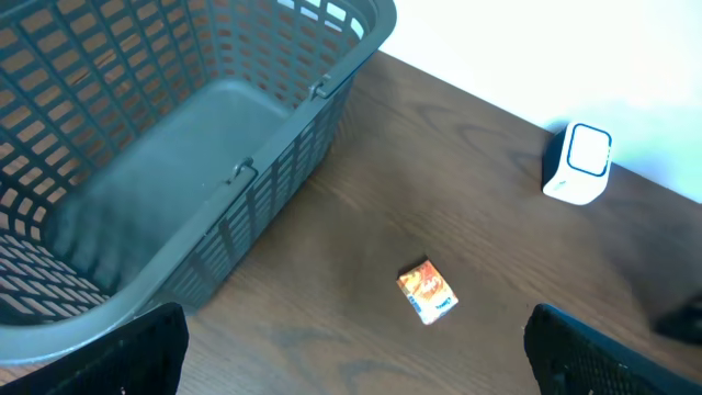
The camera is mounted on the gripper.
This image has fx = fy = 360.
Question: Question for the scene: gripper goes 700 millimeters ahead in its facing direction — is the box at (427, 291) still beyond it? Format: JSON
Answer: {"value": false}

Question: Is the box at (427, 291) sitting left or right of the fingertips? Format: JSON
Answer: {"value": "right"}

